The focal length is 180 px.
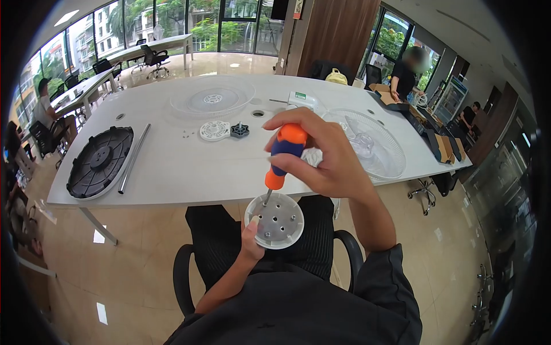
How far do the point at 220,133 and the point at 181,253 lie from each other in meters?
0.460

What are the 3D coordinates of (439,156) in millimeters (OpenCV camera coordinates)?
(1302, -136, 915)

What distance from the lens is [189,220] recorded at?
0.613 m

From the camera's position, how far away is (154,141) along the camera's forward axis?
59.2cm

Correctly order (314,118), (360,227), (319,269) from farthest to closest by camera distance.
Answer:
(319,269)
(360,227)
(314,118)

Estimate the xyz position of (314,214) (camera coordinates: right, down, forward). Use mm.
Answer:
(151, 151, 631)

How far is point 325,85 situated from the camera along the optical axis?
126.8cm

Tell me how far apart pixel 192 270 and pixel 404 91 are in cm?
231.5

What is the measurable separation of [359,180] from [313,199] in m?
0.506

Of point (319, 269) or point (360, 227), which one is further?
point (319, 269)

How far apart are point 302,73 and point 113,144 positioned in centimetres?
221.6

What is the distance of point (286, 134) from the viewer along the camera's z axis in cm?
16.4

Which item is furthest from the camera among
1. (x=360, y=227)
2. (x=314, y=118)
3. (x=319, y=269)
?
(x=319, y=269)

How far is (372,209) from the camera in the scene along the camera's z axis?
0.226 m

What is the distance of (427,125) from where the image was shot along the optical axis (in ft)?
4.238

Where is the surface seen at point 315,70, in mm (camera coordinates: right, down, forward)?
(377, -935, 1368)

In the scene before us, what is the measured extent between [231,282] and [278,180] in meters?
0.252

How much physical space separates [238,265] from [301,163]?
0.264m

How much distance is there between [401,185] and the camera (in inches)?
73.79

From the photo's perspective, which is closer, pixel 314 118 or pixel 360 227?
pixel 314 118

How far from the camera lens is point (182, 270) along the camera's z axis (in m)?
0.427

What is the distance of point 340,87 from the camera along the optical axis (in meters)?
1.269
